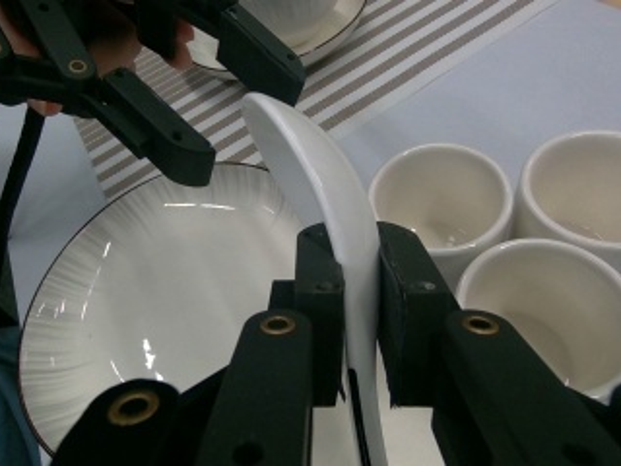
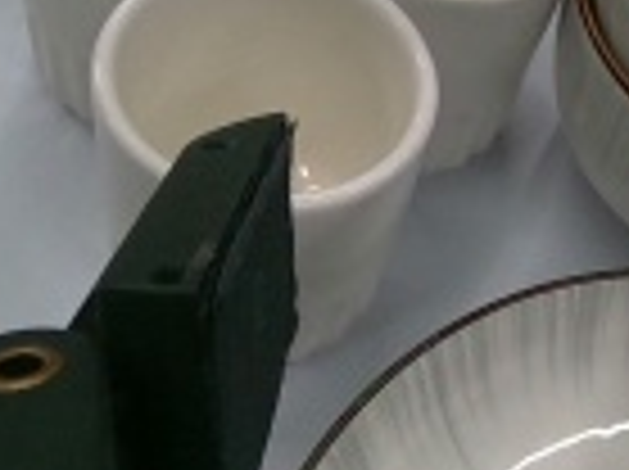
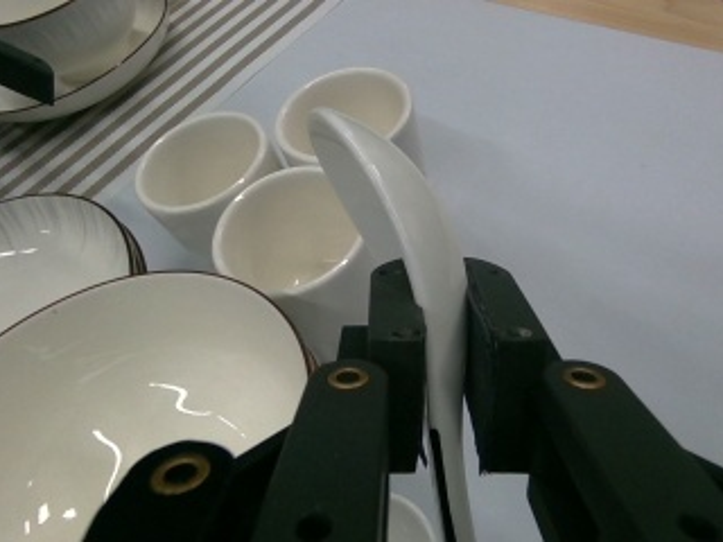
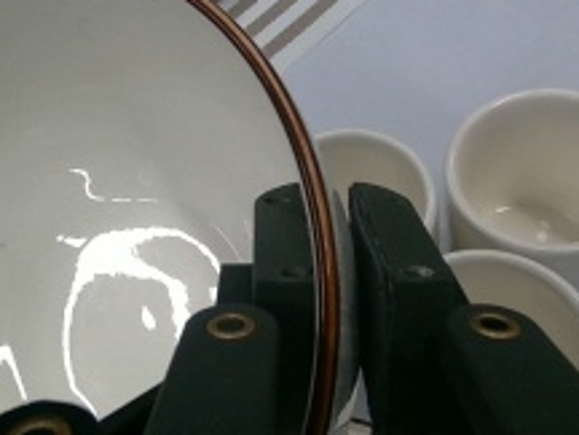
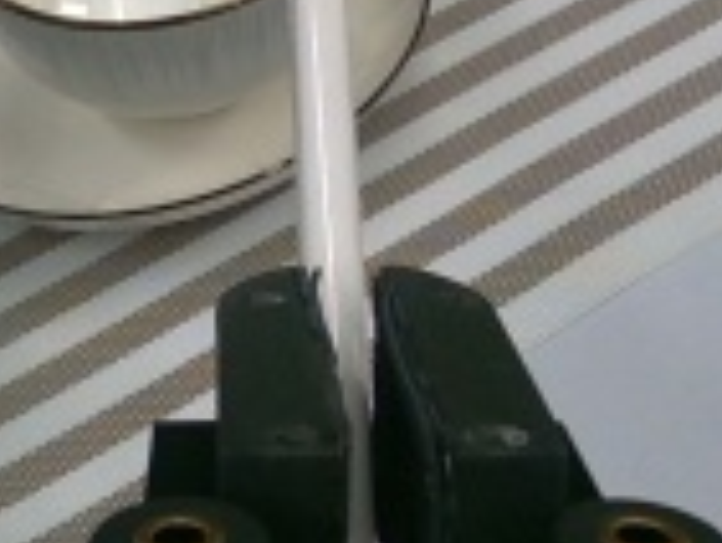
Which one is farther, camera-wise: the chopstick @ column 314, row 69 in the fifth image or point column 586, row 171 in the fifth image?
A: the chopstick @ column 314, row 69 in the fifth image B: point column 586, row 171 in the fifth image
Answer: B
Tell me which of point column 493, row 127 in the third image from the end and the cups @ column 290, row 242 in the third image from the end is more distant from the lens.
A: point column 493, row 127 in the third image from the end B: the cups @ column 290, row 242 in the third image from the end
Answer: A
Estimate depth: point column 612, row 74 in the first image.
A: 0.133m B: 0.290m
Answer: B
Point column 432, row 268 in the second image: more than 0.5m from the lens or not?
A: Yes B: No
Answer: B
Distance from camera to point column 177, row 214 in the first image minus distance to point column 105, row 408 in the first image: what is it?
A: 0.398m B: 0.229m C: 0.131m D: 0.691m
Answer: B
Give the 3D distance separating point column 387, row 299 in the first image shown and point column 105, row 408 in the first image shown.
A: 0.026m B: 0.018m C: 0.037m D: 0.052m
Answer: D
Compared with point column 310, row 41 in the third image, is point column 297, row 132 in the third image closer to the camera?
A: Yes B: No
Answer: A
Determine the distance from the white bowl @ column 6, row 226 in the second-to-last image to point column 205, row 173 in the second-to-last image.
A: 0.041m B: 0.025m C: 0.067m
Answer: C
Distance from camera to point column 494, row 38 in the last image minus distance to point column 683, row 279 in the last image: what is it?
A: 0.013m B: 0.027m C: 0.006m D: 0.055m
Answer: D
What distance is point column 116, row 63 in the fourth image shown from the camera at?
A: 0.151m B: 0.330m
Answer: A
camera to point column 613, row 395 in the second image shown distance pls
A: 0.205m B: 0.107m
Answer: A
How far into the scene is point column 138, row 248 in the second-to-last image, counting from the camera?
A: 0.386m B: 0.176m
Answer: B
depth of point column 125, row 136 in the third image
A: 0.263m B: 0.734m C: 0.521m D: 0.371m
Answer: D
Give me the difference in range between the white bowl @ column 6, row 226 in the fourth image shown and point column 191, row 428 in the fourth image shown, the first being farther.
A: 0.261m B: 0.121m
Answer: B
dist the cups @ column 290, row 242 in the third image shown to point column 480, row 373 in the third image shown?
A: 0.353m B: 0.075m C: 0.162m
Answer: C
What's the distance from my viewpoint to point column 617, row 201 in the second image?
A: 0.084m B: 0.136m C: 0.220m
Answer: C
